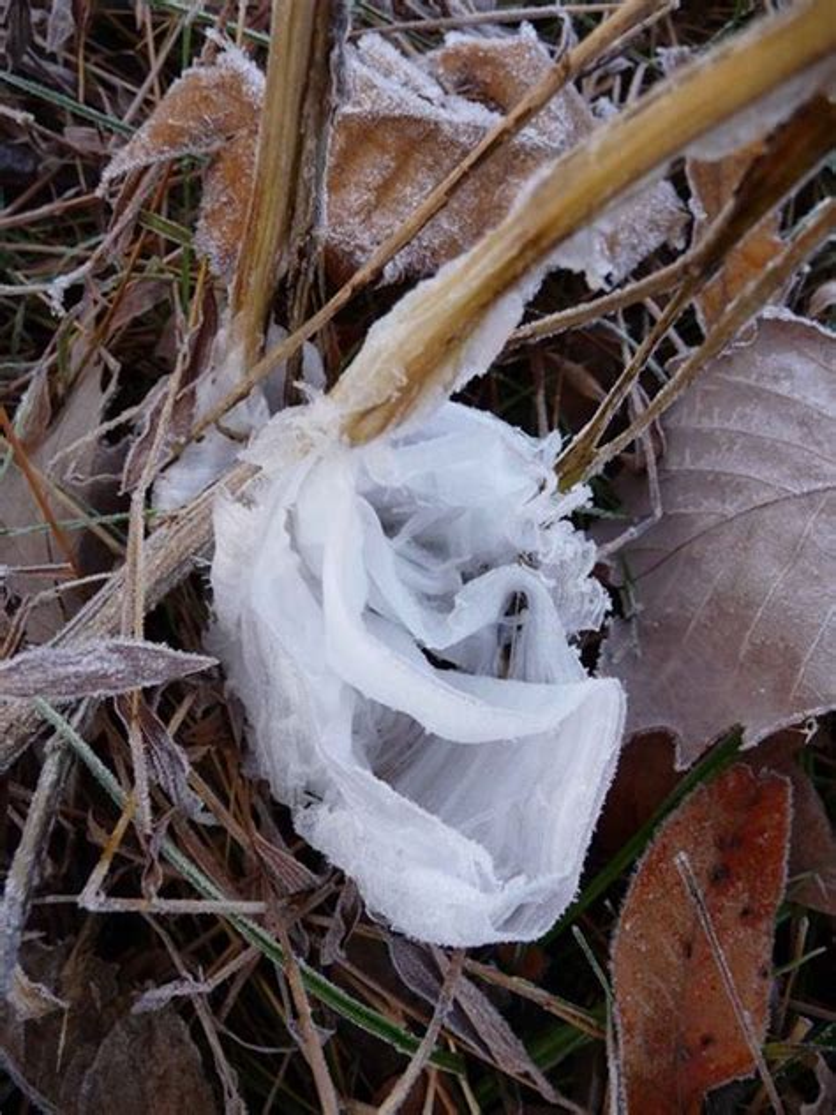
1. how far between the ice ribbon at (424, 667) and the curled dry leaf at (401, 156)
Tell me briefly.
95 millimetres or so.
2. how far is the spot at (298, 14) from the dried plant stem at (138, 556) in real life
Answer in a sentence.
It comes to 86 millimetres.
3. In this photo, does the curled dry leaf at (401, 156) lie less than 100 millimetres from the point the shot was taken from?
No
